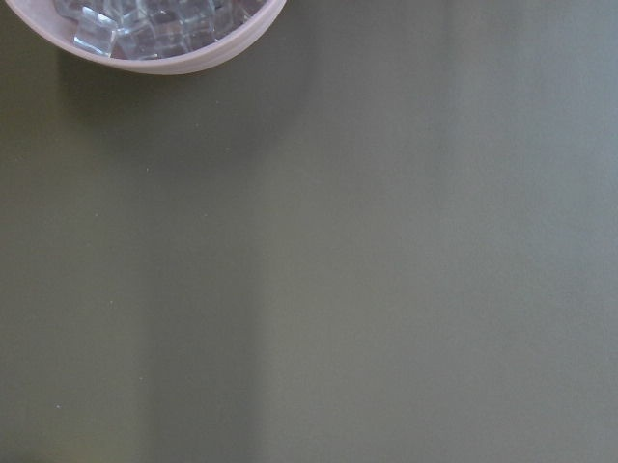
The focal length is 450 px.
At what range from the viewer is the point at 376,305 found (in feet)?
1.14

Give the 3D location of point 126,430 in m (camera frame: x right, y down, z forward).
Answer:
(-0.147, 0.161, 0.356)

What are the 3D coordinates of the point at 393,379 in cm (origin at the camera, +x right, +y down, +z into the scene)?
(6.5, 11.7, 35.0)

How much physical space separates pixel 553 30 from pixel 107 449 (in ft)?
1.57

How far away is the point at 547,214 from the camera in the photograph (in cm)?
34.4

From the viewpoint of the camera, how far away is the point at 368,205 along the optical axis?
13.68 inches

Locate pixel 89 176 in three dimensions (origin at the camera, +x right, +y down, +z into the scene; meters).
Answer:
(-0.175, -0.043, 0.353)

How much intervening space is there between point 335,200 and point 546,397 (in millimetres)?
225

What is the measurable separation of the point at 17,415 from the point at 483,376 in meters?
0.37

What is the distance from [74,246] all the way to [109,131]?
95mm

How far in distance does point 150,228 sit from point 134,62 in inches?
5.27

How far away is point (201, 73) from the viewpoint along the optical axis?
0.35 meters

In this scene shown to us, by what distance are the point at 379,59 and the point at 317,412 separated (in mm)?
280

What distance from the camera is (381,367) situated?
35.0 centimetres

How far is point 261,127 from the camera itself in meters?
0.35

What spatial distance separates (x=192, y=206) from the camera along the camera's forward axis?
351 mm

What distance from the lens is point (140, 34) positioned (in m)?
0.30

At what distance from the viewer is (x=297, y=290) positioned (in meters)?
0.35
